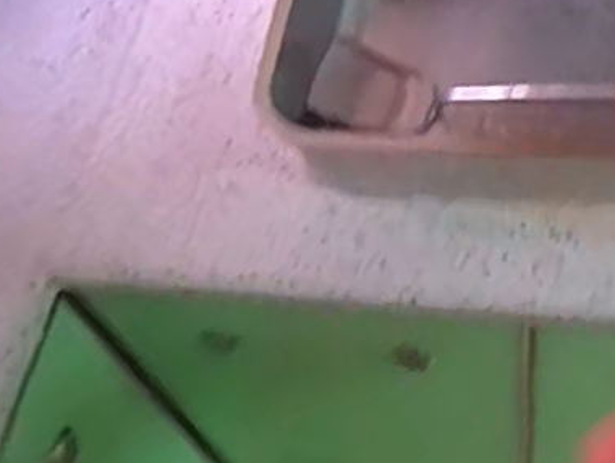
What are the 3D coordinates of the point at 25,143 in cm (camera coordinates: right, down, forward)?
(-22.9, -7.4, 80.7)

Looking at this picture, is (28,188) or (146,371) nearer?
(28,188)

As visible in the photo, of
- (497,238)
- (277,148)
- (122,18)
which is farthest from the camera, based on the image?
(122,18)

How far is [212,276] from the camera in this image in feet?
2.38

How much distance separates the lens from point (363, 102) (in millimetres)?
690

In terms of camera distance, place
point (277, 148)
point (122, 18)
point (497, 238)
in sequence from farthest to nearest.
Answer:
point (122, 18) → point (277, 148) → point (497, 238)

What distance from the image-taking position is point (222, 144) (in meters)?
0.78

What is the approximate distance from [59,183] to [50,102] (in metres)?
0.08

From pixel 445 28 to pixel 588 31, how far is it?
0.402 feet

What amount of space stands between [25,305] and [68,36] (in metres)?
0.25

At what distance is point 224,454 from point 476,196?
436 millimetres

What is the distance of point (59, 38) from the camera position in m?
0.86

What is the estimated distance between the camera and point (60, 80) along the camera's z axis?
82.5cm

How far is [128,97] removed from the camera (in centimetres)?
81.7

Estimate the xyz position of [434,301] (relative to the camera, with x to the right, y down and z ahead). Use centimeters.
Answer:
(9.3, 5.1, 69.4)

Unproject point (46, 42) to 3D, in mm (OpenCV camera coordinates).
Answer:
(-228, -167, 853)

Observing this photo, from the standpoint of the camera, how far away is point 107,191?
2.543 feet

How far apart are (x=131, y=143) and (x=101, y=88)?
0.202 ft

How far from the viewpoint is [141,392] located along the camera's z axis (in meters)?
0.93

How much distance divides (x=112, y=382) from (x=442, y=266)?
1.186ft

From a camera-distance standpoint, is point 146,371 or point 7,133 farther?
point 146,371

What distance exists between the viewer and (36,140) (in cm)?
80.6

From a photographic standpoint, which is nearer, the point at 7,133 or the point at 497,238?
the point at 497,238
